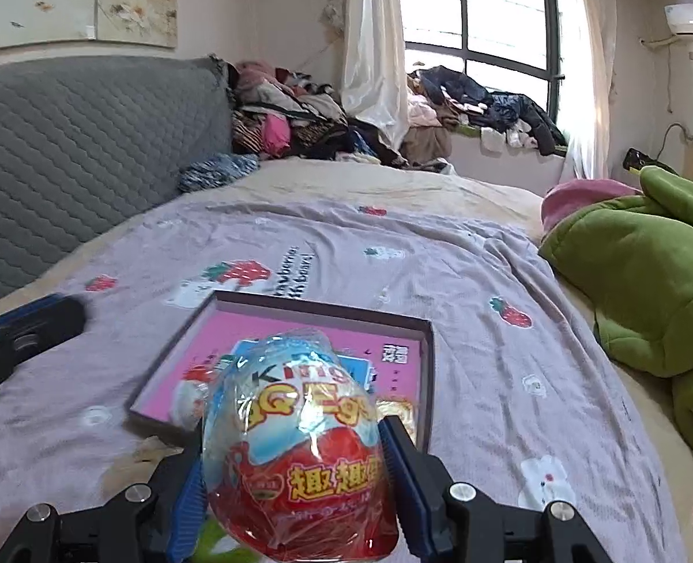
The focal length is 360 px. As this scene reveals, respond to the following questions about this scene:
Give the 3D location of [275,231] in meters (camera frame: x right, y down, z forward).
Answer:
(-0.150, -0.110, 0.746)

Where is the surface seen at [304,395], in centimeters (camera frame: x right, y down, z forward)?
(-1.0, 2.7, 8.1)

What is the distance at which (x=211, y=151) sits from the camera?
1425 mm

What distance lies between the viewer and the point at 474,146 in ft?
8.083

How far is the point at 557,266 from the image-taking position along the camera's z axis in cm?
64.0

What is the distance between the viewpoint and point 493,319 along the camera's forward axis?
0.488 meters

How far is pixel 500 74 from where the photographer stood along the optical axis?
266.7 centimetres

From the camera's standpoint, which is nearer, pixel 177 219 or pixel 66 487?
pixel 66 487

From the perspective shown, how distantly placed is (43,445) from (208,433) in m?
0.346

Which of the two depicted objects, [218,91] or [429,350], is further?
[218,91]

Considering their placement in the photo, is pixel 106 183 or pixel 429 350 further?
pixel 106 183

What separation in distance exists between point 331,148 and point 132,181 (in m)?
1.098

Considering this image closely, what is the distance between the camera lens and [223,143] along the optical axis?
5.041 ft

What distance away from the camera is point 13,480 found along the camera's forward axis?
192mm

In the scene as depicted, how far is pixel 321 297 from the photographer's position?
20.86 inches

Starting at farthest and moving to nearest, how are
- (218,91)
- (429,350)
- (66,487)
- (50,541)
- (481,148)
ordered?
(481,148) → (218,91) → (429,350) → (66,487) → (50,541)

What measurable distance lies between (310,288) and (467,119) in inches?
98.29

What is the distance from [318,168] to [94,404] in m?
1.294

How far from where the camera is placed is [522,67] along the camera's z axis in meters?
2.585

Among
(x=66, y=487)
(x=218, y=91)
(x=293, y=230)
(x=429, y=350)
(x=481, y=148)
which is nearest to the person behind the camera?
(x=66, y=487)

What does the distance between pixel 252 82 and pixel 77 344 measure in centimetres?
176.6

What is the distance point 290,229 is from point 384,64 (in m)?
1.926

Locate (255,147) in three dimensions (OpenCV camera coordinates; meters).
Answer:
(-0.425, -0.675, 1.622)
